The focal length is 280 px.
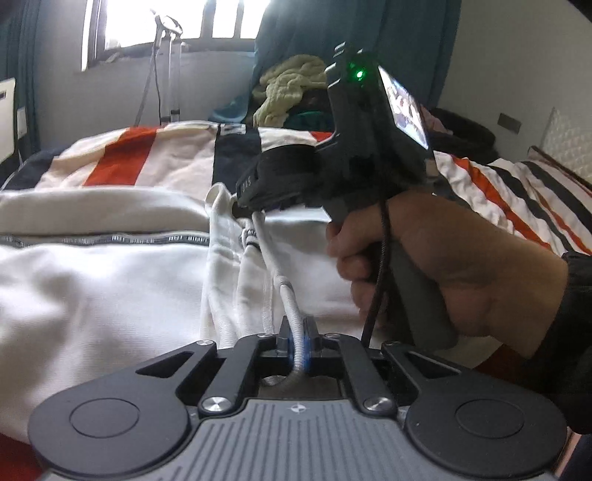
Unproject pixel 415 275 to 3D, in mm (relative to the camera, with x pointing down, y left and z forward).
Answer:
(10, -65, 145)

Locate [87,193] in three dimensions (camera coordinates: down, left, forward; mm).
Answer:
(-65, 213, 213)

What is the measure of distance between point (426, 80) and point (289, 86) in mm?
1179

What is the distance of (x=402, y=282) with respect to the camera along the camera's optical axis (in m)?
0.150

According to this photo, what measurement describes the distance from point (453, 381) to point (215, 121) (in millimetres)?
1438

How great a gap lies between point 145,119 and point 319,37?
1071 millimetres

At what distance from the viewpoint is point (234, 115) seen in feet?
4.034

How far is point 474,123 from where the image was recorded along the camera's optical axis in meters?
1.398

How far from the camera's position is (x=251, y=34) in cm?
124.2

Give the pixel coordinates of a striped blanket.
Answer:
(122, 163)

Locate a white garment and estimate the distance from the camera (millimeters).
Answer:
(93, 289), 145 millimeters

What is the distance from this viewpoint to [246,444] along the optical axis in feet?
0.155

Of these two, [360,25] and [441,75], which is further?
[441,75]

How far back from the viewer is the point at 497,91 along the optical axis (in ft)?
3.901

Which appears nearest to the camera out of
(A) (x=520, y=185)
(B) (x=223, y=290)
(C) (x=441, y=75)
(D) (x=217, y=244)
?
(B) (x=223, y=290)

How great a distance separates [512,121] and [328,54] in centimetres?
120.0

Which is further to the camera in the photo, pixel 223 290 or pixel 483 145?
pixel 483 145

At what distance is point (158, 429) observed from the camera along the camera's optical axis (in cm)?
4.7

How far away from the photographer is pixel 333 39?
1.236 metres

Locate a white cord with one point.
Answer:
(287, 292)
